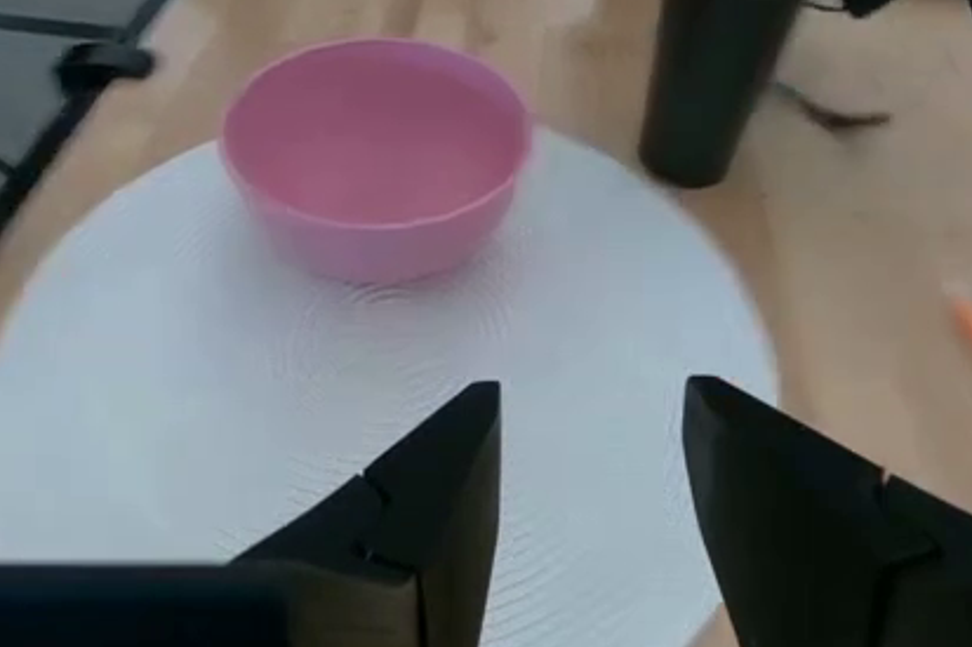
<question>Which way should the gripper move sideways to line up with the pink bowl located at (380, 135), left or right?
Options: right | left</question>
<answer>left</answer>
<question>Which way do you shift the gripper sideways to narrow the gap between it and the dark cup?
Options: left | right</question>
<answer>right</answer>
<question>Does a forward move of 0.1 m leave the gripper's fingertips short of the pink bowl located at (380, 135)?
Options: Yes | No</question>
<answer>Yes</answer>
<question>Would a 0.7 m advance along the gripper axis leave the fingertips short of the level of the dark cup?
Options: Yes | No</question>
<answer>No</answer>
